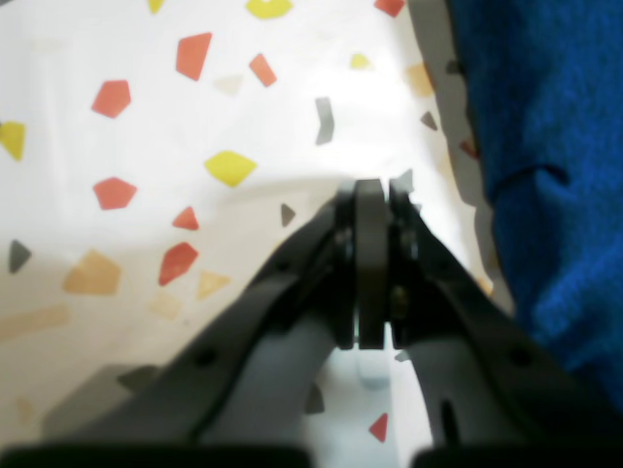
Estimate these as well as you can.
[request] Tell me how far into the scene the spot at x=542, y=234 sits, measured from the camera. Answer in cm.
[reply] 10.7 centimetres.
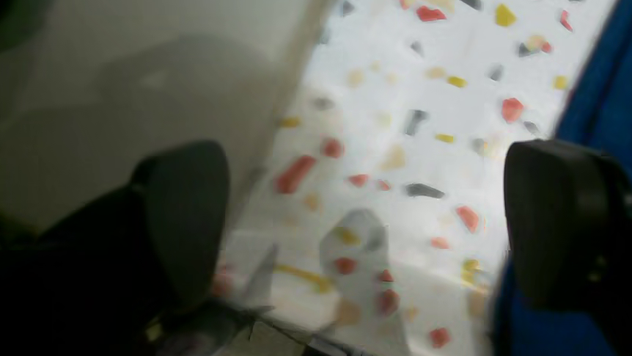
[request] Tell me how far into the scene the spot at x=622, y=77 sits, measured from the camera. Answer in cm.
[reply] 18.8 centimetres.
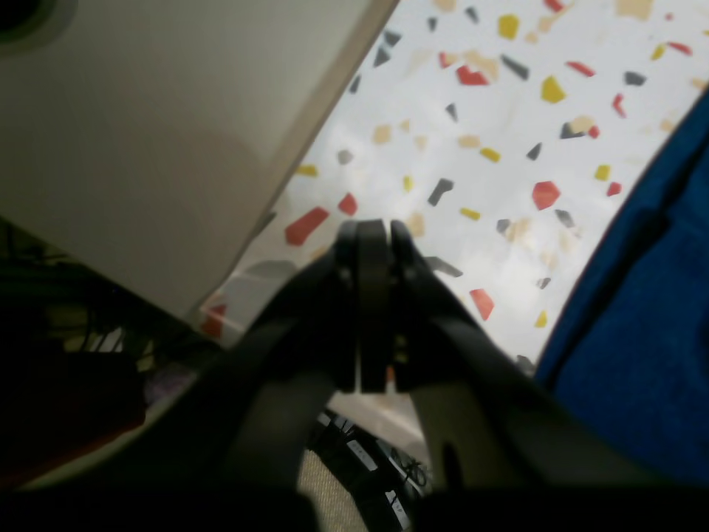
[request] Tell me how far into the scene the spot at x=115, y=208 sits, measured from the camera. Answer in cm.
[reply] 18.7 centimetres.
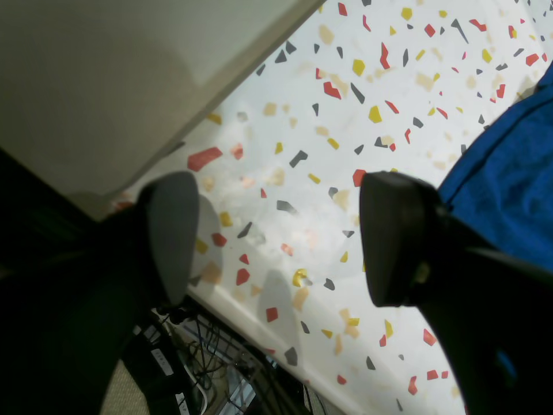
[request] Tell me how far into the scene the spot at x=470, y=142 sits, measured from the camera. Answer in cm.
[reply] 26.6 centimetres.
